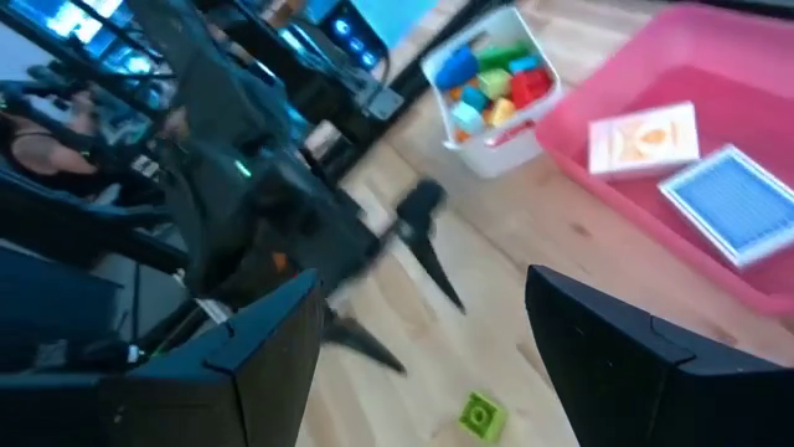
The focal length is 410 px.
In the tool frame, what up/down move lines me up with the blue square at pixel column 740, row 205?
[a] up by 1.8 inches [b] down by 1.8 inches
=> b
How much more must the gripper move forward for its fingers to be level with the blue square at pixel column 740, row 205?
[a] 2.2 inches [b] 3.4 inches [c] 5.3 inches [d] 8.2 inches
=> d
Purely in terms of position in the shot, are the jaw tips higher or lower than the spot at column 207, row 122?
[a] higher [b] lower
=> b
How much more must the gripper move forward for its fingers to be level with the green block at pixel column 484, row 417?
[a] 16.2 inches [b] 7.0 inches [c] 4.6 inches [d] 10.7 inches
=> b
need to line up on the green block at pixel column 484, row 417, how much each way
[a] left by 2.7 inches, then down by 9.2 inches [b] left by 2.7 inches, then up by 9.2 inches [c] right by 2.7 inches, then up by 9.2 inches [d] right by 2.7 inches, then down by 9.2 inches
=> d
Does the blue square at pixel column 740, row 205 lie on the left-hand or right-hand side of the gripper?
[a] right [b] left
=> a
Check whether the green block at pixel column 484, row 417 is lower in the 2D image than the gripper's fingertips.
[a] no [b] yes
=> b
